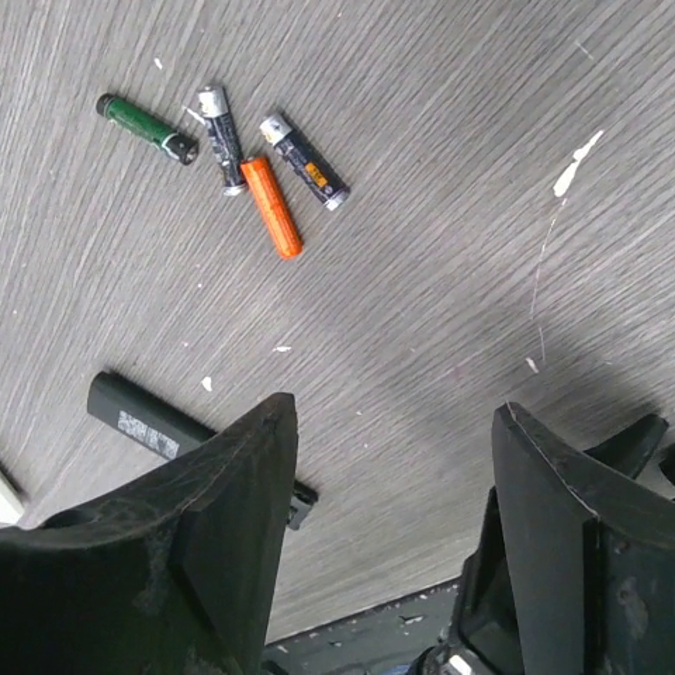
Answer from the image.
The sideways correction needed to align the end effector with the dark battery near x=296, y=151 is 1.5 inches to the left.
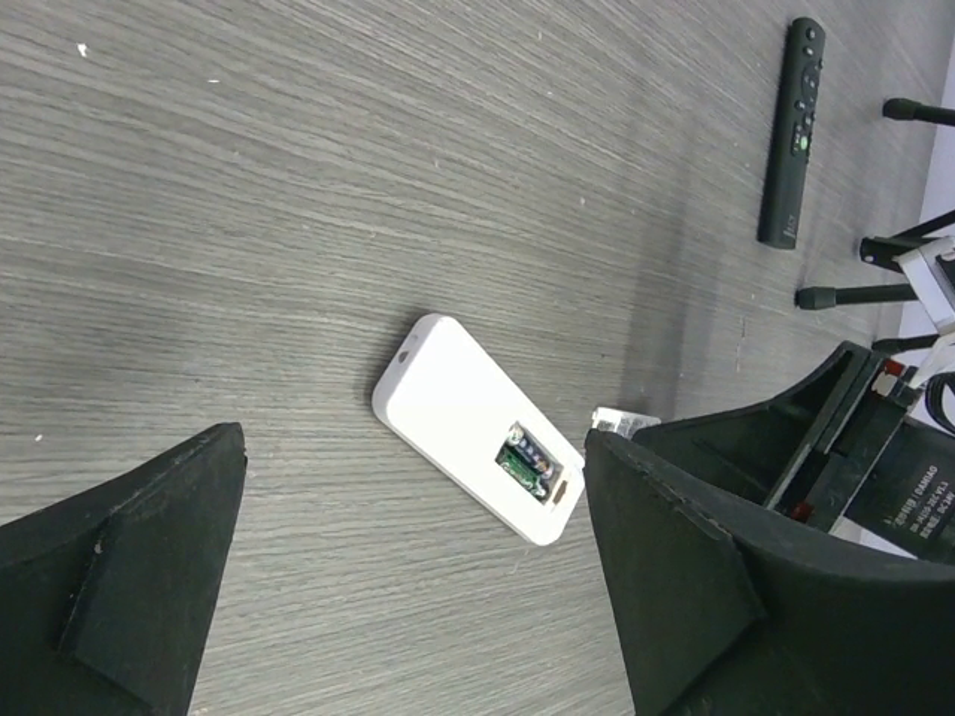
The sideways correction needed to align the end effector with the remote near x=803, y=45 is 10.3 inches to the right.
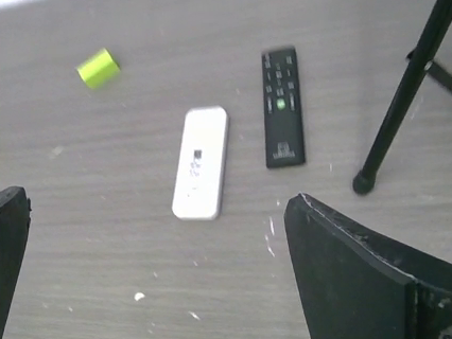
The sideways correction needed to align the end effector with the white remote control near x=201, y=160 is 1.6 inches to the right.
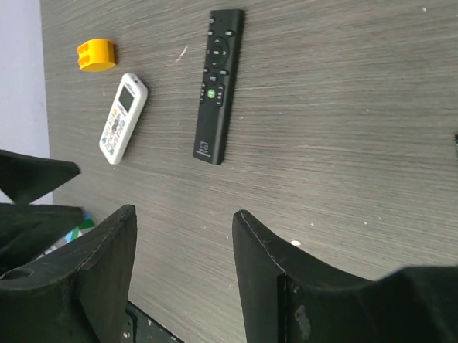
The sideways correction needed to align the end effector with the black remote control near x=226, y=19 is 1.4 inches to the right.
